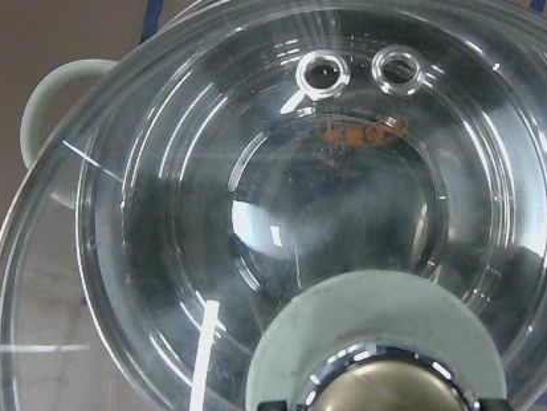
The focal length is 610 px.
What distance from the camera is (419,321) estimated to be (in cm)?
15.2

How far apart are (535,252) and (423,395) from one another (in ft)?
0.472

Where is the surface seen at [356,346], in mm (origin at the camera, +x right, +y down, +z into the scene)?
(19, 33, 140)

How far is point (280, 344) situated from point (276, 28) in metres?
0.107

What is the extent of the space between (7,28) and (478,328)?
1.321ft

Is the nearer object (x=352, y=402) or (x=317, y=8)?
(x=352, y=402)

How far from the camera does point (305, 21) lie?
205 millimetres

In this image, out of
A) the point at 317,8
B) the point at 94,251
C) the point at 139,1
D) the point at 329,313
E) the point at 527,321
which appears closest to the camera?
the point at 329,313

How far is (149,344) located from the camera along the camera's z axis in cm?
24.7

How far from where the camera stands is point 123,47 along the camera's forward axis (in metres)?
0.438

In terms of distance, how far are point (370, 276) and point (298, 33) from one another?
9.5cm

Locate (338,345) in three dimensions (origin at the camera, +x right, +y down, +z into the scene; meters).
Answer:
(0.016, 0.035, 0.151)

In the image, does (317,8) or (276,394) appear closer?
(276,394)

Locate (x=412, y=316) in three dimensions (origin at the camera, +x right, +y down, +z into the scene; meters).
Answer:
(0.035, 0.028, 0.153)

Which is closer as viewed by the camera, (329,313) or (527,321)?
(329,313)

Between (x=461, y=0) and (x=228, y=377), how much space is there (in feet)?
0.544

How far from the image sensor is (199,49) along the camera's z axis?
0.657 feet

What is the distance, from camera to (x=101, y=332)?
0.233m

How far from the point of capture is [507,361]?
262 millimetres

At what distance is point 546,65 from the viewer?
195mm

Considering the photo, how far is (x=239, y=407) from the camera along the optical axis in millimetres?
245

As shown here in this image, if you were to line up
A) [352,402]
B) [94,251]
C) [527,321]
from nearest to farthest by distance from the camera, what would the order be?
[352,402] → [94,251] → [527,321]

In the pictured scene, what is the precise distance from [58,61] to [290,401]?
35.8 centimetres
